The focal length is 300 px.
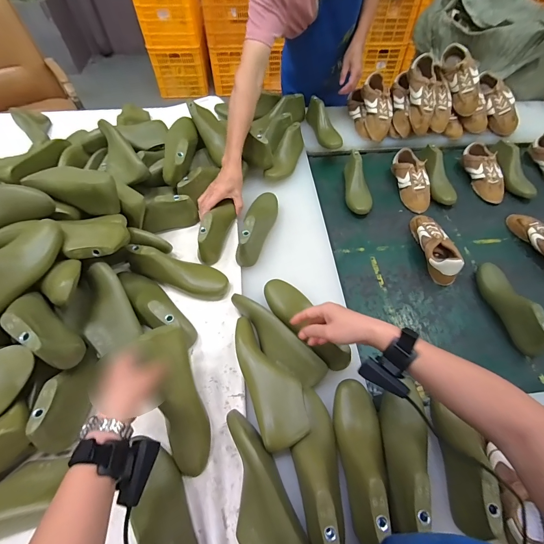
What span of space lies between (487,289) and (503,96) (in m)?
0.749

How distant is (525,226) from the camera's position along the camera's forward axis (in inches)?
32.05

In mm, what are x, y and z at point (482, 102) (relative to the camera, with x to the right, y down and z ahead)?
(724, -577, 1023)

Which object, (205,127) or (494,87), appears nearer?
(205,127)

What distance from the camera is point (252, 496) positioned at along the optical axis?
422 mm

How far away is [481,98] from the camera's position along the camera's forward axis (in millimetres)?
1031

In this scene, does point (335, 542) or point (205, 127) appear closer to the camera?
point (335, 542)

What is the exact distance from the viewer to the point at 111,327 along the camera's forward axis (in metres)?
0.571

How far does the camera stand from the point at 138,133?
36.13 inches

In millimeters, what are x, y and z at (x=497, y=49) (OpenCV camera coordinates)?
(856, -838, 1137)

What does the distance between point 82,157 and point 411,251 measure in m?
0.957

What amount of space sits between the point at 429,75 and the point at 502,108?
28.1 centimetres

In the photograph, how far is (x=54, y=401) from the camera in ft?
1.548

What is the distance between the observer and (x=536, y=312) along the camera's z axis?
0.601 m

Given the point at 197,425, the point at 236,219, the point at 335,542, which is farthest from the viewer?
the point at 236,219

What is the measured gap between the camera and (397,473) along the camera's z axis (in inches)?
17.16

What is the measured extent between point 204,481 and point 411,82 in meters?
1.224

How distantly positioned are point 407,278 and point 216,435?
0.574m

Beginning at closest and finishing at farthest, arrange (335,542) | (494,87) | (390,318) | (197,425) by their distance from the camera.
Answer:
(335,542), (197,425), (390,318), (494,87)

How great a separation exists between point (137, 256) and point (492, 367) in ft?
2.675

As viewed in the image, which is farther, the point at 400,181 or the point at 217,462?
the point at 400,181

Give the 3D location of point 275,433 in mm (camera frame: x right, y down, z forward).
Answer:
(7, 258, 465)

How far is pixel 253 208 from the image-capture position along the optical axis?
79.8 cm
